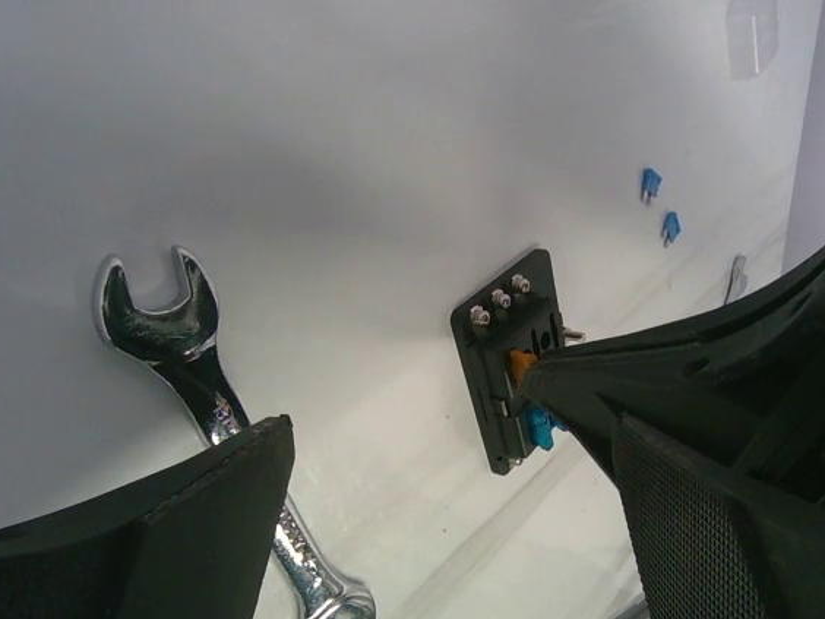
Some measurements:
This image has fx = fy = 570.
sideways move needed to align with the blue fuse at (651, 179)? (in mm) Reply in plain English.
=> Close to 130 mm to the right.
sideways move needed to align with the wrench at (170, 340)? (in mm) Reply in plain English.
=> Close to 65 mm to the left.
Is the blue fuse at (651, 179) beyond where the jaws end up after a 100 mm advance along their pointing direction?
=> Yes.
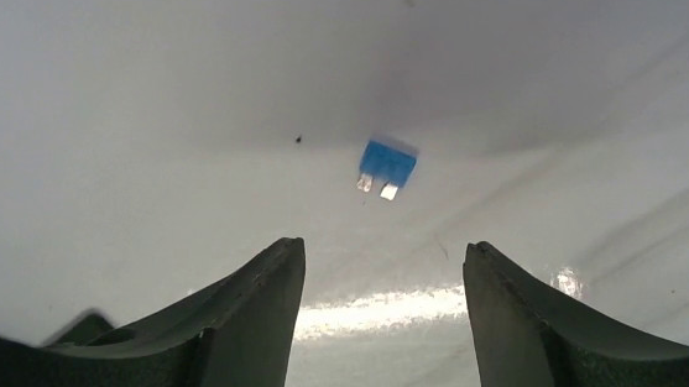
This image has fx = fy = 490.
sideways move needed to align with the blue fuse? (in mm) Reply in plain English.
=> Close to 4 mm to the right.
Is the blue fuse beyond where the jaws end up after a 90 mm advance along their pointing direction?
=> No.
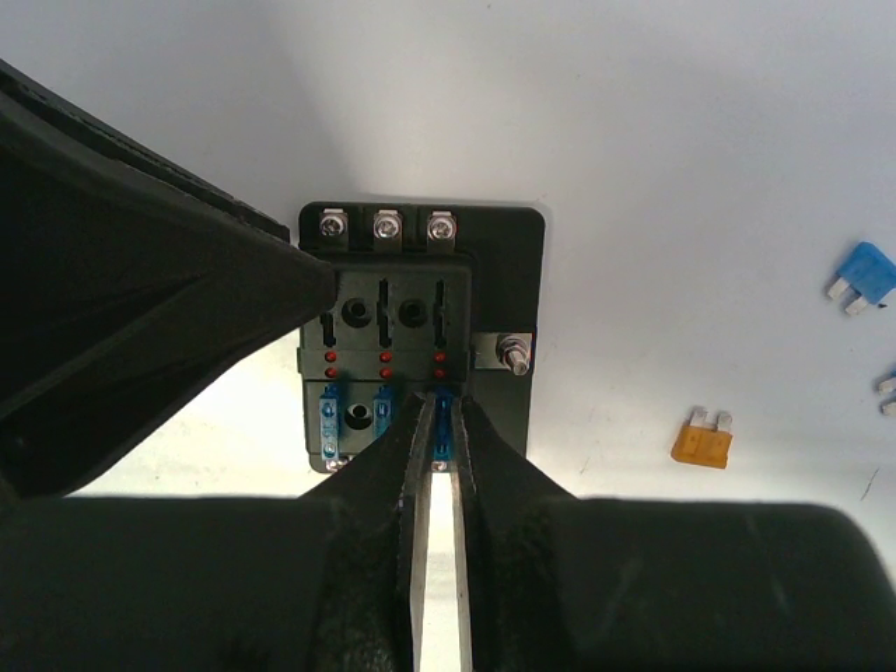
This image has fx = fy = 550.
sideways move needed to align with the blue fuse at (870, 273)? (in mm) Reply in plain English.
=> Close to 139 mm to the right.
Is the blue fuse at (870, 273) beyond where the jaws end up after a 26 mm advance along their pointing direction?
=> Yes.
